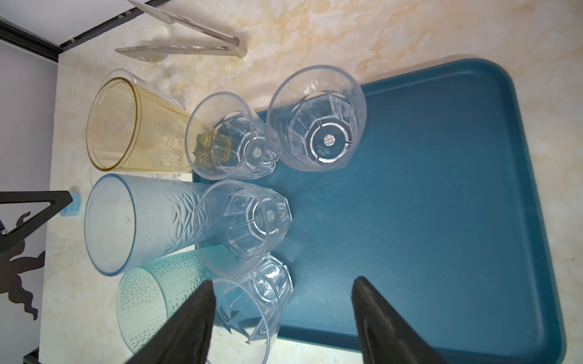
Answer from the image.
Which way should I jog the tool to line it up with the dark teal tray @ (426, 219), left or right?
Right.
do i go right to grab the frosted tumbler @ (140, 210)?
No.
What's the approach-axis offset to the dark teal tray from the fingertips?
About 4.0 inches.
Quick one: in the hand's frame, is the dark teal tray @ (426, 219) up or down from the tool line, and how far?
Down 1.8 inches.
